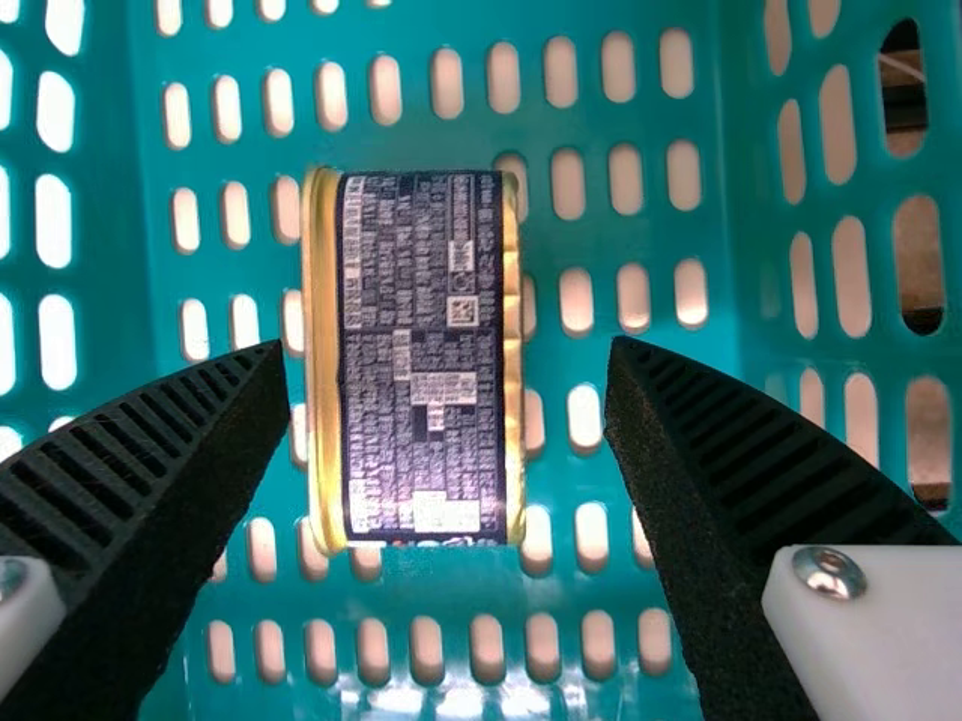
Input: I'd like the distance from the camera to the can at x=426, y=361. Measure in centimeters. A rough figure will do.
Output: The depth is 14 cm.
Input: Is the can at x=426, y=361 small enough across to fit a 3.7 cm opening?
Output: no
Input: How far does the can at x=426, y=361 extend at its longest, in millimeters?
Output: It measures roughly 88 mm.
